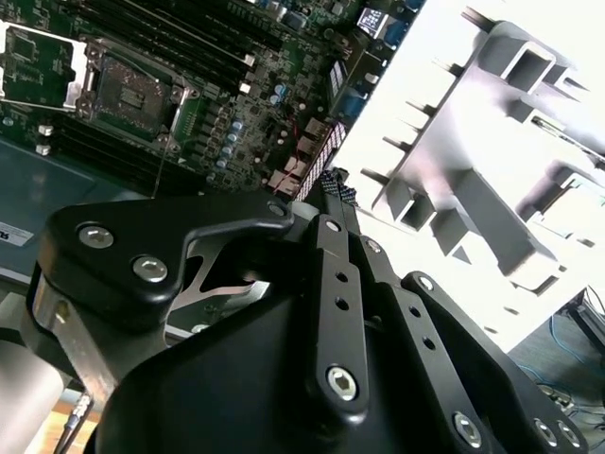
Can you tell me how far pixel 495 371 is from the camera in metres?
0.089

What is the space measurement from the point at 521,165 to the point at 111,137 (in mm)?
392

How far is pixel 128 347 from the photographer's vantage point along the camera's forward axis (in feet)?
0.223

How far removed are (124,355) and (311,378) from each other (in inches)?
1.33

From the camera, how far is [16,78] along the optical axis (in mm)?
320

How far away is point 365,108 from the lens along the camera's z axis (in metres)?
0.179

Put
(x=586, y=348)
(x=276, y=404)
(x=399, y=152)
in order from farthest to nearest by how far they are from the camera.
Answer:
(x=586, y=348) → (x=399, y=152) → (x=276, y=404)

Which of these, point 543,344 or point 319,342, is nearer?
point 319,342

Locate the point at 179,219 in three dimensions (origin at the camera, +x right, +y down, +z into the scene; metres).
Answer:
(-0.029, -0.001, 0.089)

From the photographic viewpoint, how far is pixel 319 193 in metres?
0.151

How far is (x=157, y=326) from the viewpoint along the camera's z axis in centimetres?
7.3

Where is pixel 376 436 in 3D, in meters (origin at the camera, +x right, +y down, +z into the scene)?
(0.013, 0.037, 0.065)

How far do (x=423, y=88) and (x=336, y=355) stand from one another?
321mm

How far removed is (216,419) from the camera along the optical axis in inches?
2.18

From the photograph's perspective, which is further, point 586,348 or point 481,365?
point 586,348

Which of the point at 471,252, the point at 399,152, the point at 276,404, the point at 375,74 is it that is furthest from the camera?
the point at 471,252

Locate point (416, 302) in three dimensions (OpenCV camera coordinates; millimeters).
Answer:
(30, 20, 98)

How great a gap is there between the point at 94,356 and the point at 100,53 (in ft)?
1.029

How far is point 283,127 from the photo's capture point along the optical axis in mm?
334

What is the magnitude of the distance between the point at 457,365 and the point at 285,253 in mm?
55

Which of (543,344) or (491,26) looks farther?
(543,344)

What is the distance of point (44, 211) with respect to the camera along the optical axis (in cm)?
30.4

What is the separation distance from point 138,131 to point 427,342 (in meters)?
0.331
